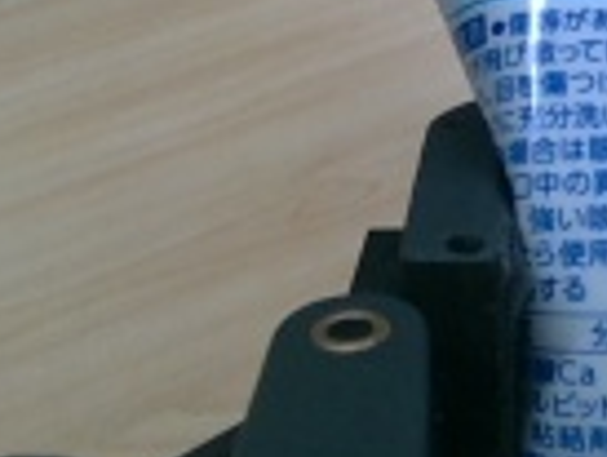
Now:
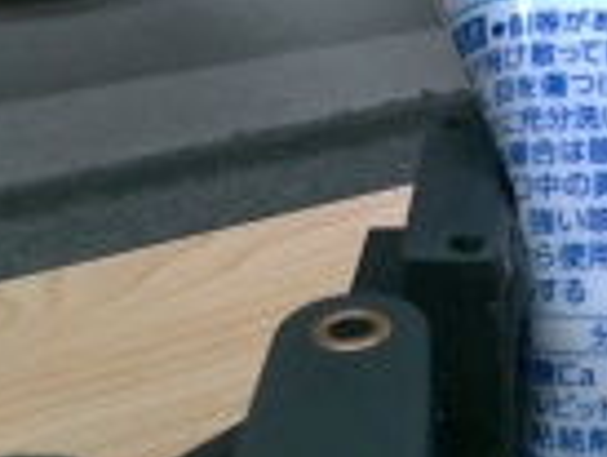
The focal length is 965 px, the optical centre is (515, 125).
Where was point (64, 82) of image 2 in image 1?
out of view
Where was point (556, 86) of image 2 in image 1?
moved
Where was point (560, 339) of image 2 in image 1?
moved
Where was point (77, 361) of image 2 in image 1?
out of view
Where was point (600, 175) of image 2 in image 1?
moved
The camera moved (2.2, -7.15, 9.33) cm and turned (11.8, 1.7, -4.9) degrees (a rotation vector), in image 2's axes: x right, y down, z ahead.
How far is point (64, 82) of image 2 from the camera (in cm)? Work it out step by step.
Same point in image 1: out of view, so can't triangulate
Depth by eye ≈ 143.7 cm
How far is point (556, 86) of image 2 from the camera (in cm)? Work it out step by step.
Same point in image 1: it moved, so can't triangulate
Depth by eye ≈ 8.9 cm
